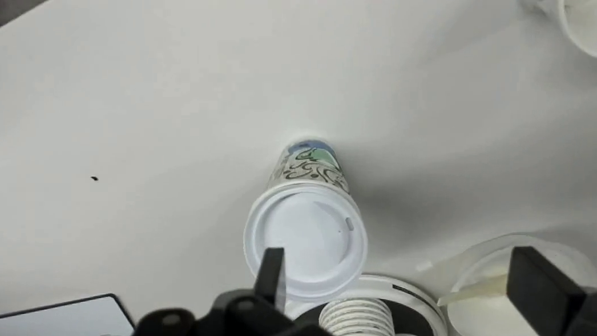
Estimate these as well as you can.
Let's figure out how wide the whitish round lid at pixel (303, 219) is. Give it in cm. Approximately 9.2 cm
